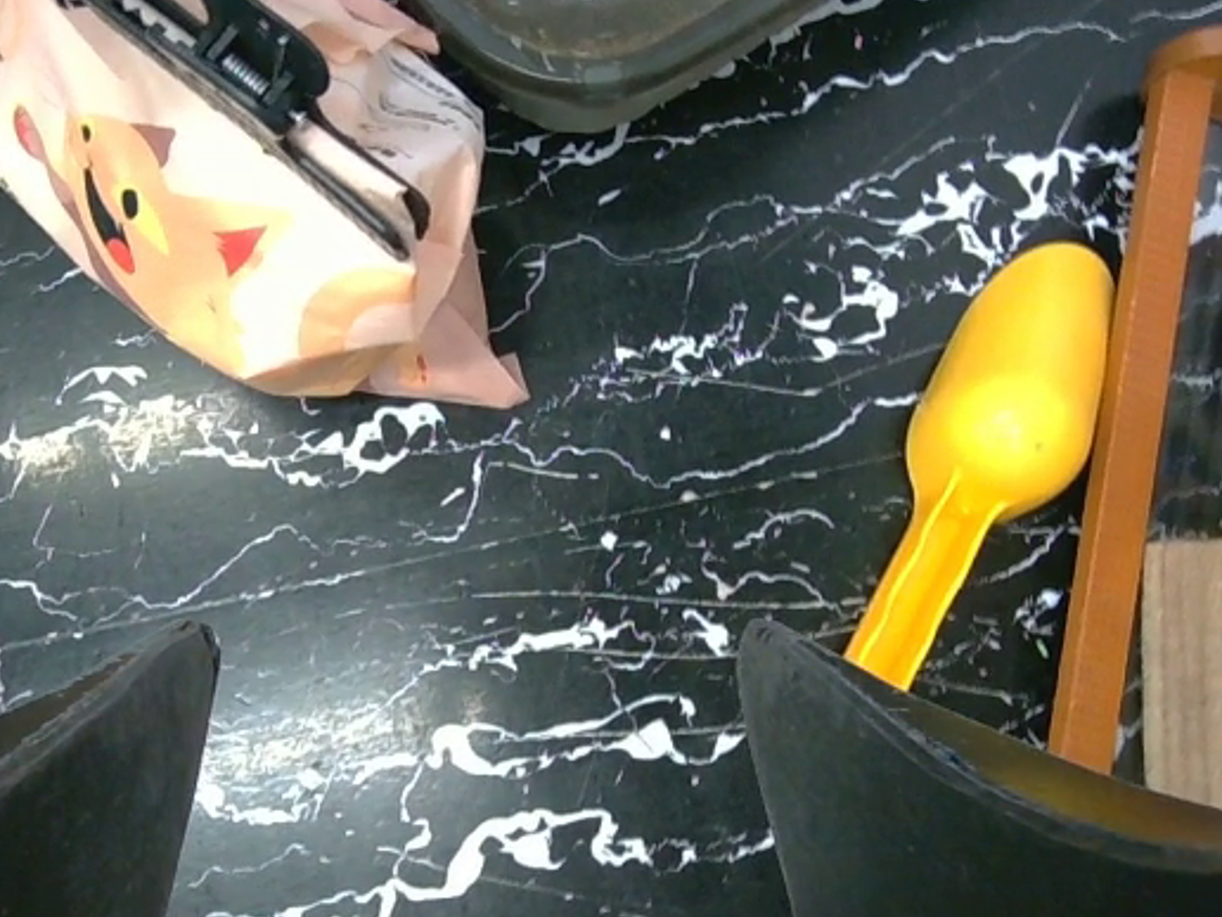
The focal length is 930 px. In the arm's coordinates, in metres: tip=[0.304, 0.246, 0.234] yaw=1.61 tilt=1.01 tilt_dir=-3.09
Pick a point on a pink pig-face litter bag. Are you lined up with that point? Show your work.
Pink pig-face litter bag: at (247, 247)
Going straight down, the gripper lands at: (503, 656)
Offset right in the image ≈ -0.071 m
Offset up in the image ≈ 0.118 m
Image right, in the arm's axes = (cos(yaw), sin(yaw)) = (cos(1.61), sin(1.61)) = (-0.039, 0.999)
Image up, in the arm's axes = (-sin(yaw), cos(yaw)) = (-0.999, -0.039)
Move = offset right × image right + offset up × image up = -0.071 × (-0.039, 0.999) + 0.118 × (-0.999, -0.039) = (-0.115, -0.076) m
New position = tip + move = (0.304, 0.246) + (-0.115, -0.076) = (0.189, 0.170) m
Distance to move = √((-0.115)² + (-0.076)²) = 0.138 m
Lined up (within 0.02 m)? 0.138 ≥ 0.02, so no
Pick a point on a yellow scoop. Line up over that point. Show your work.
Yellow scoop: at (1005, 422)
Going straight down, the gripper lands at: (503, 656)
Offset right in the image ≈ 0.182 m
Offset up in the image ≈ 0.081 m
Image right, in the arm's axes = (cos(yaw), sin(yaw)) = (cos(1.61), sin(1.61)) = (-0.039, 0.999)
Image up, in the arm's axes = (-sin(yaw), cos(yaw)) = (-0.999, -0.039)
Move = offset right × image right + offset up × image up = 0.182 × (-0.039, 0.999) + 0.081 × (-0.999, -0.039) = (-0.088, 0.179) m
New position = tip + move = (0.304, 0.246) + (-0.088, 0.179) = (0.216, 0.425) m
Distance to move = √((-0.088)² + 0.179²) = 0.199 m
Lined up before moving (within 0.02 m)? 0.199 ≥ 0.02, so no
